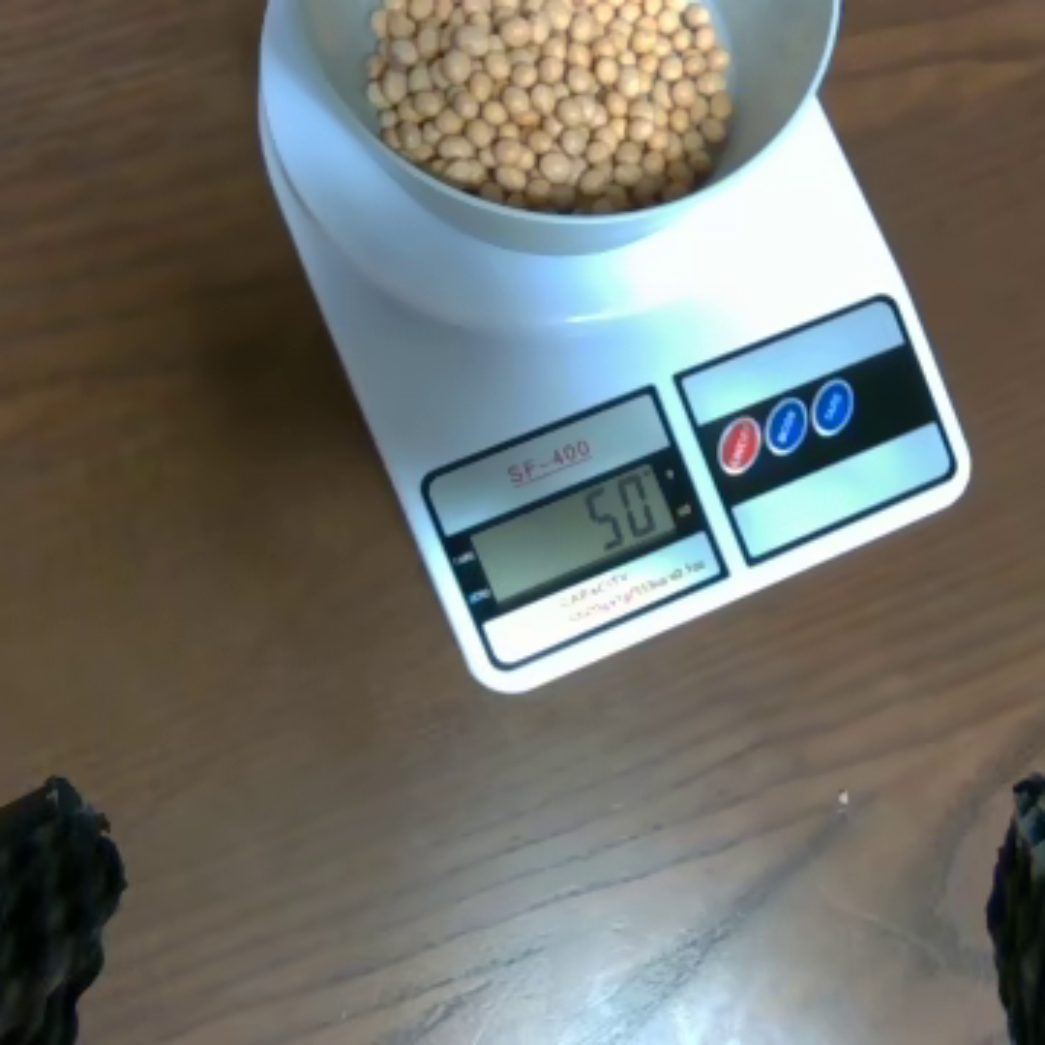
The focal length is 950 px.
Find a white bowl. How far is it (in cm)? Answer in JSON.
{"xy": [550, 111], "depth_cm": 22.6}
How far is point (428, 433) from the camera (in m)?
0.244
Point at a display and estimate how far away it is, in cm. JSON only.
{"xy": [584, 523], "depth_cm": 24.9}
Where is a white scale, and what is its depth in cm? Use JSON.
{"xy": [367, 335], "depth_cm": 24.3}
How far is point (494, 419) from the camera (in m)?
0.246
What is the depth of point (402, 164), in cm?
18.9
